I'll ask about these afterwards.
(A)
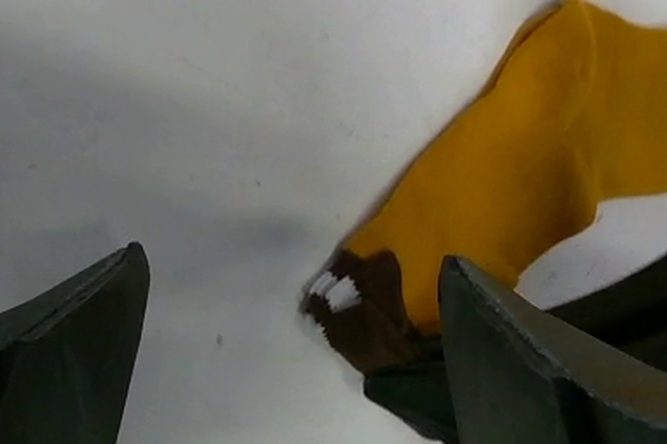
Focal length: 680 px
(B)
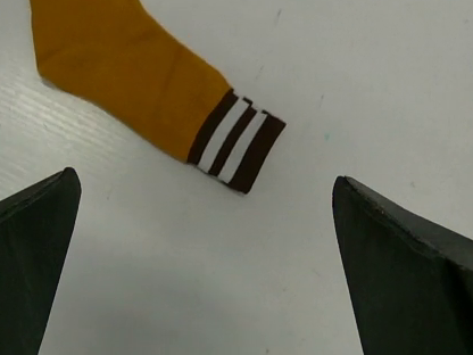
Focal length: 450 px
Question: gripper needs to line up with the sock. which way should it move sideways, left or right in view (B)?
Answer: left

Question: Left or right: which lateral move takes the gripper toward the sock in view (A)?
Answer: right

